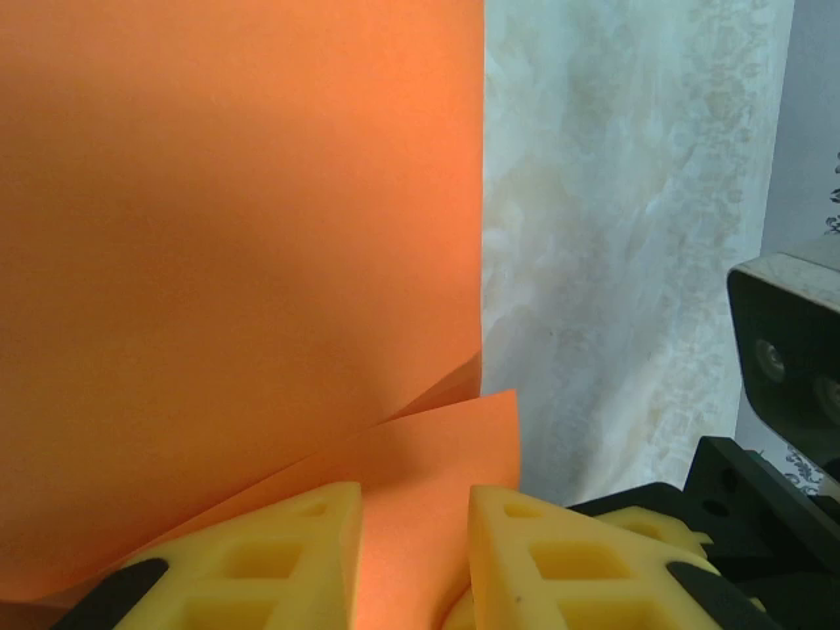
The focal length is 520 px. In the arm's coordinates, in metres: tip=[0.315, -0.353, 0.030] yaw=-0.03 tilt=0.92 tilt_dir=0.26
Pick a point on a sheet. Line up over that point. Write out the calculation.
Sheet: pixel (236, 236)
Spot straight below the gripper: (368, 486)
Offset right in the image ≈ -0.024 m
Offset up in the image ≈ 0.049 m
Image right, in the arm's axes = (cos(yaw), sin(yaw)) = (cos(-0.03), sin(-0.03)) = (1.000, -0.030)
Image up, in the arm's axes = (-sin(yaw), cos(yaw)) = (0.030, 1.000)
Move = offset right × image right + offset up × image up = -0.024 × (1.000, -0.030) + 0.049 × (0.030, 1.000) = (-0.023, 0.050) m
Goal = tip + move = (0.315, -0.353) + (-0.023, 0.050) = (0.292, -0.303) m
Length of the move = √((-0.023)² + 0.050²) = 0.055 m
Lined up to begin with (within 0.02 m)? 0.055 ≥ 0.02, so no
